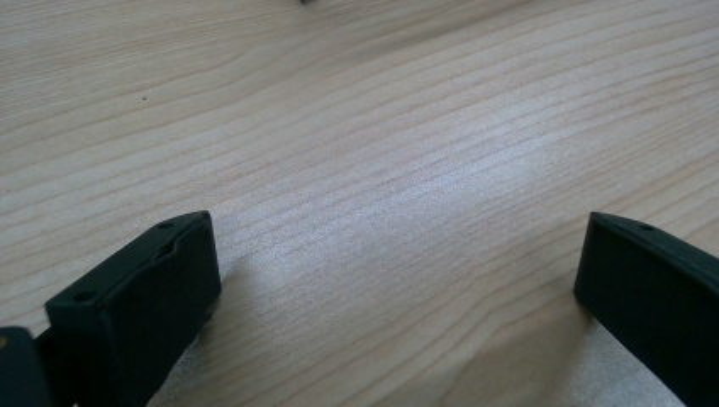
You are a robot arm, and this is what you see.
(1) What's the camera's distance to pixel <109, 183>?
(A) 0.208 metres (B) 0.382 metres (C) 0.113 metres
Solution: (C)
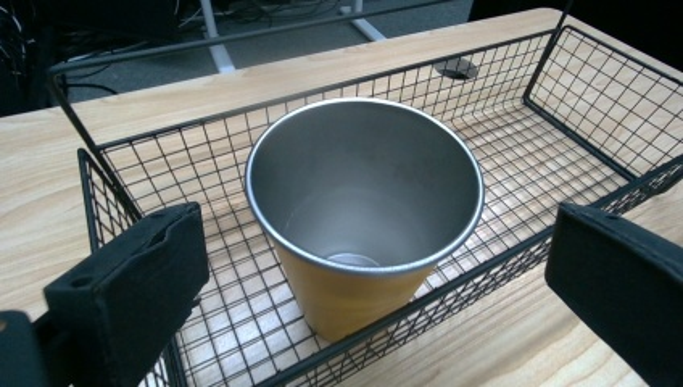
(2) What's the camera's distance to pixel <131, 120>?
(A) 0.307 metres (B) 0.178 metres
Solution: (A)
